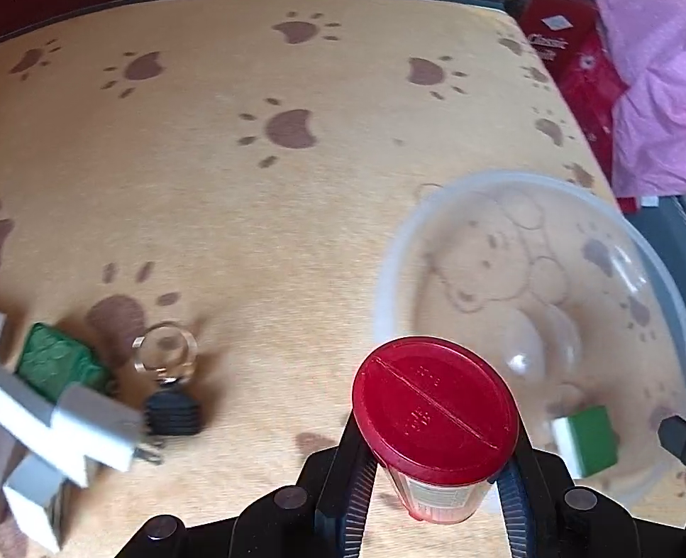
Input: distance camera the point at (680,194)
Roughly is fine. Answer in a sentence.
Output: The camera's distance to the point at (680,194) comes out to 89 cm.
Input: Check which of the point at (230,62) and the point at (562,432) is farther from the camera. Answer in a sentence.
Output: Measured from the camera, the farther of the point at (230,62) and the point at (562,432) is the point at (230,62).
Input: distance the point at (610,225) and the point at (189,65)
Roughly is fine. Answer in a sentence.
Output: The point at (189,65) lies at a distance from the point at (610,225) of about 37 cm.
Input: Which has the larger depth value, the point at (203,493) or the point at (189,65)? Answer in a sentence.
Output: Out of the point at (203,493) and the point at (189,65), the one further from the camera is the point at (189,65).
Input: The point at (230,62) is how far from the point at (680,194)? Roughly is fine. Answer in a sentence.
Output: The Euclidean distance from the point at (680,194) to the point at (230,62) measures 112 cm.
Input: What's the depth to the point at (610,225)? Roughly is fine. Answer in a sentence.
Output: The distance from the camera to the point at (610,225) is 28 cm.
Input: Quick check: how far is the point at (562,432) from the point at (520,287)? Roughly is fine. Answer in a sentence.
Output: The point at (520,287) lies at a distance from the point at (562,432) of about 10 cm.
